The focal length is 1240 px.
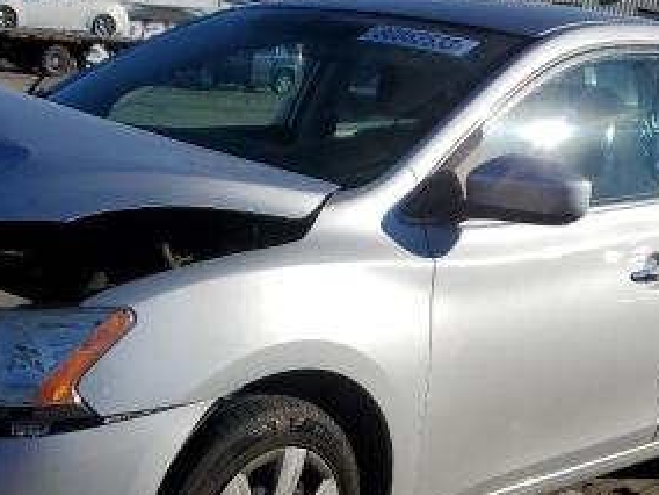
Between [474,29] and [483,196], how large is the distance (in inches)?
34.5

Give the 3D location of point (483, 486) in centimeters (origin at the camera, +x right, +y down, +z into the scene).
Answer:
(44, 68, 353)

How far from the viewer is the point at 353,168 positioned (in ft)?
11.1

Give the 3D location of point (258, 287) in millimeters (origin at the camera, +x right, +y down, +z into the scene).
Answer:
(-161, 89, 2821)

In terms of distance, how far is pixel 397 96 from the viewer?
146 inches

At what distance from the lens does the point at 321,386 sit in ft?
9.94

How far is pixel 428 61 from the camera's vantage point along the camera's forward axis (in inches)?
148

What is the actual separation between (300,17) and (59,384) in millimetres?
2130

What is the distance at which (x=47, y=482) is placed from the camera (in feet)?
8.03

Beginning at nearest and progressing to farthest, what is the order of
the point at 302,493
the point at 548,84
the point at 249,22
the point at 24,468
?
the point at 24,468
the point at 302,493
the point at 548,84
the point at 249,22

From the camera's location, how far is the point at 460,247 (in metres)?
3.33

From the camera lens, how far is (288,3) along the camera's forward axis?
453 centimetres

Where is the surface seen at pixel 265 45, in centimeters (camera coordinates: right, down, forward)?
(-22, -67, 423)

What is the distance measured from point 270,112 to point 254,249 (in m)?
1.12

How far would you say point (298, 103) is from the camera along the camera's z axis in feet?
13.1

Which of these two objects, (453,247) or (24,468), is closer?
(24,468)

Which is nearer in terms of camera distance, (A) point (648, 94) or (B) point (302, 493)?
(B) point (302, 493)

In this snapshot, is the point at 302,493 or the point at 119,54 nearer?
the point at 302,493

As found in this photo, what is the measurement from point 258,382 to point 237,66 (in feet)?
5.36

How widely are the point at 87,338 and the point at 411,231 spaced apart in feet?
3.31

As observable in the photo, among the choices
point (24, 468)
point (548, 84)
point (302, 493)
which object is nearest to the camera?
point (24, 468)

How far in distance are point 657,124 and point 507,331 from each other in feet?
3.73

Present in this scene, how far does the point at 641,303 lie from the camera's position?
3.87m
